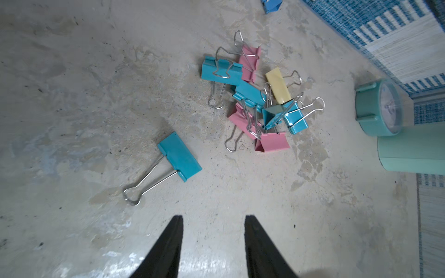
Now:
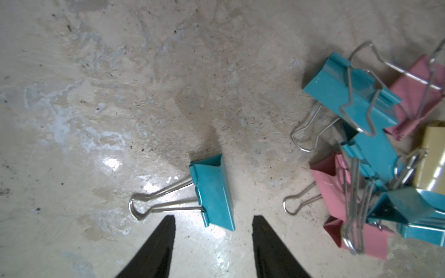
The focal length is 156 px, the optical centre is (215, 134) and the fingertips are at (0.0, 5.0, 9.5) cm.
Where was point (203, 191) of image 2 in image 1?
[174, 159]
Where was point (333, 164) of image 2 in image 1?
[236, 109]
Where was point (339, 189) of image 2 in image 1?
[249, 122]
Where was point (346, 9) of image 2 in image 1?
[202, 36]
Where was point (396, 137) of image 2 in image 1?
[252, 81]
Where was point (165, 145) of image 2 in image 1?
[135, 141]
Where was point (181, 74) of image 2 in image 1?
[129, 93]
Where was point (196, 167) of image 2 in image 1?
[162, 145]
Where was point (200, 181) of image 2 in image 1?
[168, 152]
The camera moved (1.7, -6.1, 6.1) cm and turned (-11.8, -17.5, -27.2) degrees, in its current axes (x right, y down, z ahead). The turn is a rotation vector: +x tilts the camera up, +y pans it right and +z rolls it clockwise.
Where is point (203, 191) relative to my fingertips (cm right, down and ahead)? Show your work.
Same point in image 1: (174, 159)
Lens distortion: small
Corrected for the turn = (174, 159) rotated by (11.8, 17.5, 27.2) degrees = (222, 118)
Parallax in y = 118 − 191 = -73 px
Pixels from centre = 118 − 134 = -16 px
Depth = (focal length × move down − pixels from centre × move ahead) / parallax = (156 × (-6.1) − (-16) × 6.1) / (-73) = (-951.6 − (-97.6)) / (-73) = -854 / (-73) = 11.7 cm
Right of the camera ≈ -0.9 cm
Down from the camera ≈ 4.0 cm
Offset = (right, down, depth) − fingertips = (-0.9, 4.0, 11.7) − (0.0, 5.0, 9.5) = (-0.9, -1.0, 2.2) cm
Between the fingers? no
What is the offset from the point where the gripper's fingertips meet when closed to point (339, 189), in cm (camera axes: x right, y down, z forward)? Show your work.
Same point in image 1: (249, 122)
Lens distortion: small
Corrected for the turn = (249, 122) rotated by (11.8, 17.5, 27.2) degrees = (315, 118)
Parallax in y = 118 − 189 = -71 px
Pixels from centre = 118 − 134 = -16 px
Depth = (focal length × move down − pixels from centre × move ahead) / parallax = (156 × (-6.1) − (-16) × 6.1) / (-71) = (-951.6 − (-97.6)) / (-71) = -854 / (-71) = 12.0 cm
Right of the camera ≈ 9.6 cm
Down from the camera ≈ 3.9 cm
Offset = (right, down, depth) − fingertips = (9.6, 3.9, 12.0) − (0.0, 5.0, 9.5) = (9.6, -1.1, 2.5) cm
Between the fingers? no
